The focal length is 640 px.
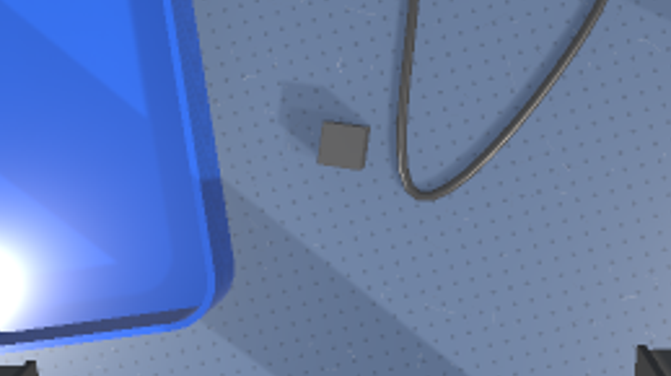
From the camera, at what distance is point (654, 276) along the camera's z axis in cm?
37.3

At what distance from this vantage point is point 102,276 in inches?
16.82

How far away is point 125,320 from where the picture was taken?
16.41 inches

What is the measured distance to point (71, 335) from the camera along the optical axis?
402 mm

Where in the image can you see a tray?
[47,99]

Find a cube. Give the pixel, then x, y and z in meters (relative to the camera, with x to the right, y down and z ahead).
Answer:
(343, 146), at (0.006, -0.025, 0.370)

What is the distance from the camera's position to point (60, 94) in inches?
16.49
